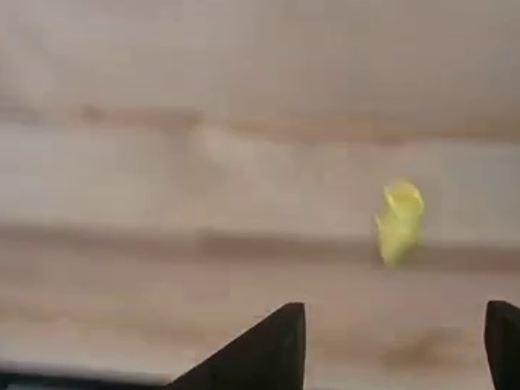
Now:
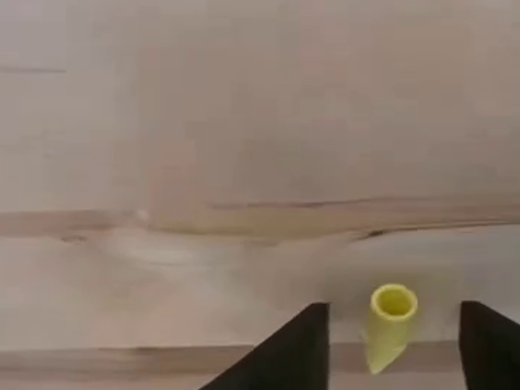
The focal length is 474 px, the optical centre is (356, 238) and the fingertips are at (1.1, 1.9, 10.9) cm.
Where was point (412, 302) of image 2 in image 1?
[418, 200]
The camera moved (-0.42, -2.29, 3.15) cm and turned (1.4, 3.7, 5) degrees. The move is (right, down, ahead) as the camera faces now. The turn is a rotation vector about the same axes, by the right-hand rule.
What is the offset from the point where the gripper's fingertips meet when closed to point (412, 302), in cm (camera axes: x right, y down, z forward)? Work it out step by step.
Match in image 1: (418, 200)
Lens distortion: small
With the camera's turn undone = (418, 200) rotated by (-1.4, -3.7, -5) degrees = (384, 208)
Parallax in y = 208 − 302 = -94 px
Pixels from centre = 208 − 238 = -30 px
Depth = (focal length × move down − pixels from centre × move ahead) / parallax = (474 × (-2.29) − (-30) × 3.15) / (-94) = (-1085.46 − (-94.5)) / (-94) = -990.96 / (-94) = 10.5 cm
Right of the camera = (x − centre x) × depth / focal length = (412 − 356) × 10.5 / 474 = 1.2 cm
Down from the camera = (y − centre y) × depth / focal length = (302 − 238) × 10.5 / 474 = 1.4 cm
From the fingertips = (right, down, depth) − fingertips = (1.2, 1.4, 10.5) − (1.1, 1.9, 10.9) = (0.1, -0.5, -0.4) cm
Would the fingertips close on that exact spot? yes
